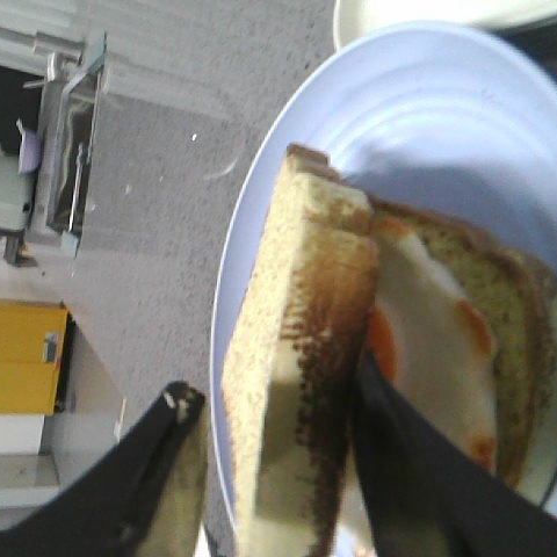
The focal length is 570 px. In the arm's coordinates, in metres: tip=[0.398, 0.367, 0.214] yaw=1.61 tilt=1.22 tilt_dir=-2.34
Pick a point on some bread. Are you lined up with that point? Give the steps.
Bread: pixel (297, 349)
Spot straight below the gripper: (492, 432)
Offset right in the picture: about 0.016 m, after correcting for the viewing angle (in raw pixels, the point is left of the landing spot)
Offset up in the picture: about 0.010 m
Picture right, in the arm's axes = (cos(yaw), sin(yaw)) = (cos(1.61), sin(1.61)) = (-0.039, 0.999)
Picture up, in the arm's axes = (-sin(yaw), cos(yaw)) = (-0.999, -0.039)
Move = offset right * picture right + offset up * picture up = 0.016 * (-0.039, 0.999) + 0.010 * (-0.999, -0.039) = (-0.011, 0.016) m
New position = tip + move = (0.398, 0.367) + (-0.011, 0.016) = (0.387, 0.383) m
Distance to move = sqrt((-0.011)^2 + 0.016^2) = 0.019 m
Lined up (within 0.02 m)? 0.019 < 0.02, so yes
